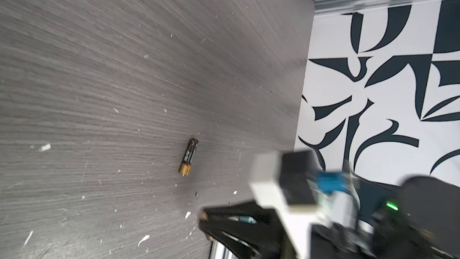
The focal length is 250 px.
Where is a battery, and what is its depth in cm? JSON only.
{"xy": [184, 168], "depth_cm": 29.5}
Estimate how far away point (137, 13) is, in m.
0.219
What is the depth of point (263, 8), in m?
0.440
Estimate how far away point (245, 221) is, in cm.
26.1
